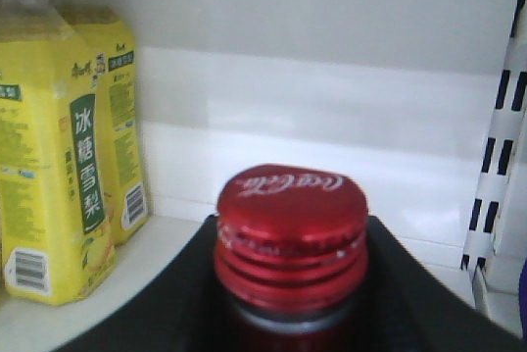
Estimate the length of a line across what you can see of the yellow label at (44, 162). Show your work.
Physical span ≈ 16.9 cm
Endpoints: (30, 40), (60, 302)
Span in pixels = √((60 − 30)² + (302 − 40)²) = 264 px
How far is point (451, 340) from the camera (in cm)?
6.8
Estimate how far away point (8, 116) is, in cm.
27.9
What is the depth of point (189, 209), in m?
0.42
